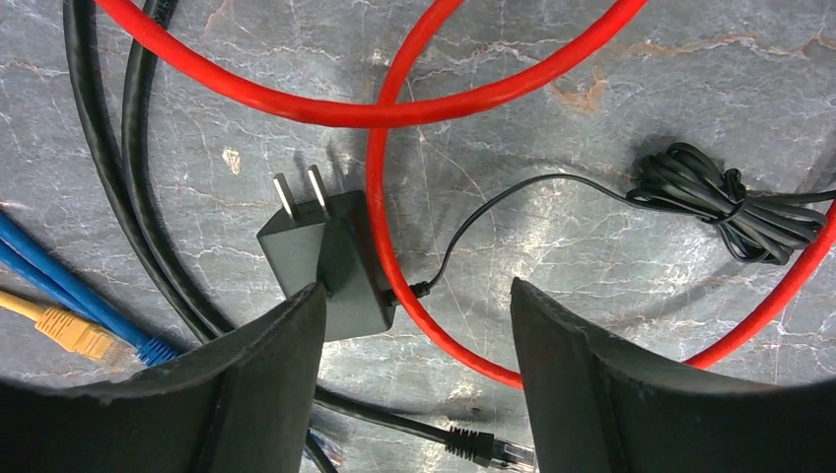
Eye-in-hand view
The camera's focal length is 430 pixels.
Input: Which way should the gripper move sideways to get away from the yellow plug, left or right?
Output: Right
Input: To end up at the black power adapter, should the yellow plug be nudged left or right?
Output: Right
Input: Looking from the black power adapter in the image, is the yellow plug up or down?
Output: Down
